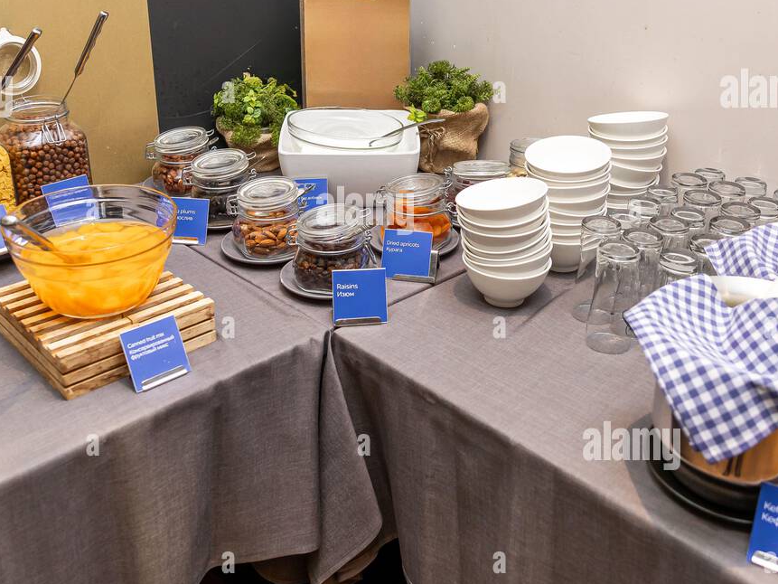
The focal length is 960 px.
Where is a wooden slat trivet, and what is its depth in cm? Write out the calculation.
Position in the image: (94, 337)
Opposite edges: (9, 342), (213, 318)
Size in pixels = √((213 − 9)² + (342 − 318)²) = 205 px
True size ≈ 25.2 cm
Depth = focal length × true size ÷ size in pixels = 960 × 25.2 ÷ 205 = 118.0 cm
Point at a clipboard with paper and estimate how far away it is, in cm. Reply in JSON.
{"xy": [353, 41], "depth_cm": 181.6}
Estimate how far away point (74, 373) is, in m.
1.129
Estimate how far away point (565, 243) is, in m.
1.386
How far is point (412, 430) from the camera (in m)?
1.200
